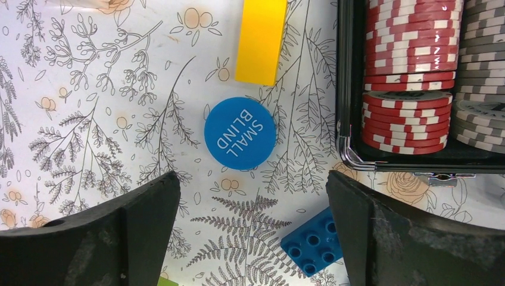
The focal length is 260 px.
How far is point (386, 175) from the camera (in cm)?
16.8
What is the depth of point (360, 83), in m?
0.131
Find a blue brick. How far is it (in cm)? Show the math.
Position in the image: (311, 244)
Opposite edges: (303, 224), (330, 264)
Size in pixels = √((330 − 303)² + (264 − 224)²) = 48 px
True size ≈ 3.2 cm
Distance from the camera = focal length × true size / size in pixels = 260 × 3.2 / 48 = 17.3 cm
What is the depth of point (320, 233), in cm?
17.5
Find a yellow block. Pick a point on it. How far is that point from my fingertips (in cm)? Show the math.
Where the fingertips would meet: at (253, 177), depth ≈ 14.9 cm
Yellow block: at (264, 16), depth ≈ 15.0 cm
Ahead = object depth − fingertip depth = 15.0 − 14.9 = 0.1 cm
Right of the fingertips ≈ 0.6 cm
Down from the fingertips ≈ -9.4 cm
Total distance = √(ahead² + right² + down²) = √(0.1² + 0.6² + (-9.4)²) = 9.4 cm
